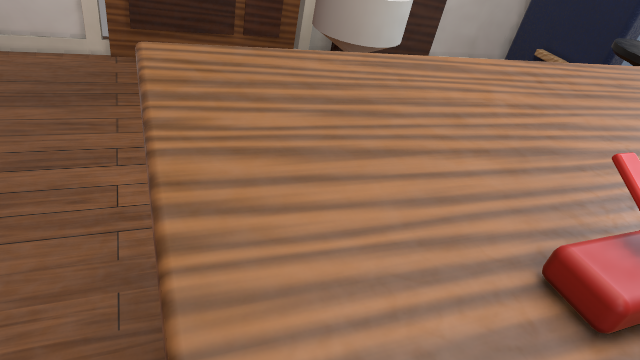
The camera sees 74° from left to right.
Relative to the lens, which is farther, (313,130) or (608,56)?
(608,56)

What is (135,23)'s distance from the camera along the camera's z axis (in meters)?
2.44

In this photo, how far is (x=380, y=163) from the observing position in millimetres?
546

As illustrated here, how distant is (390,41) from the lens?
1898 millimetres

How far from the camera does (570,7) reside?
3.01 metres

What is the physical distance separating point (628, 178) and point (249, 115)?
0.45 metres

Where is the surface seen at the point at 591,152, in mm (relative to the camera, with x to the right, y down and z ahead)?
(446, -45, 694)

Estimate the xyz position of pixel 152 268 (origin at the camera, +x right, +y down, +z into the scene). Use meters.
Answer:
(-0.528, 0.279, 1.333)

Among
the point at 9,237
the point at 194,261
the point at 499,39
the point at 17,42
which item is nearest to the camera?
the point at 194,261

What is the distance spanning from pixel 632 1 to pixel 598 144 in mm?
2631

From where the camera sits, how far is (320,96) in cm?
67.9

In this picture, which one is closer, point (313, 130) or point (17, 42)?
point (313, 130)

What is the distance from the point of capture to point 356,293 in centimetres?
36.6

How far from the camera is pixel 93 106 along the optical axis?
80.29 inches

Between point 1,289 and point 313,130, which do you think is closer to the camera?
point 313,130

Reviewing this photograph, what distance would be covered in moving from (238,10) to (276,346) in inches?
103.75

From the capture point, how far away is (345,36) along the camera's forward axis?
1.85 m

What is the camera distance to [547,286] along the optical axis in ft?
1.36

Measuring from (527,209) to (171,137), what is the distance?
1.455ft

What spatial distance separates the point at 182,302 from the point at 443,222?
286 mm

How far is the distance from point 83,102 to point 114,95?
0.512 ft

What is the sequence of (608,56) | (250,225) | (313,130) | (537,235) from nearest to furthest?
(250,225)
(537,235)
(313,130)
(608,56)

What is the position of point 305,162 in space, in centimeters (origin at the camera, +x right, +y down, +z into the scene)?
(-1.8, -2.1, 51.7)
